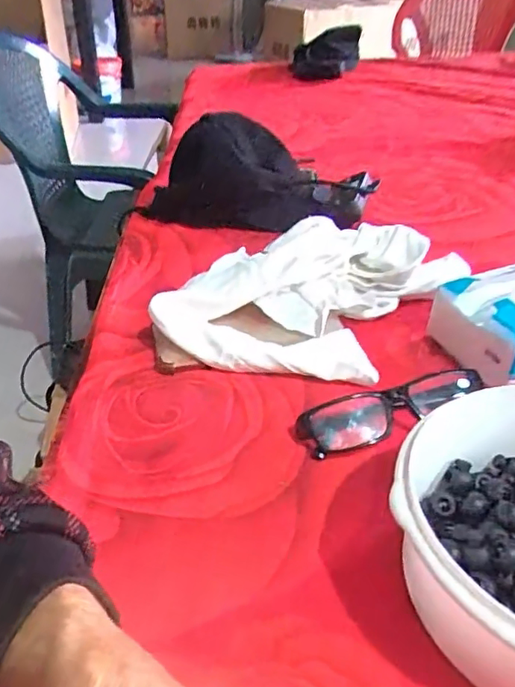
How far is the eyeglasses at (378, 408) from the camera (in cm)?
40.0
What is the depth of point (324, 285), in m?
0.474
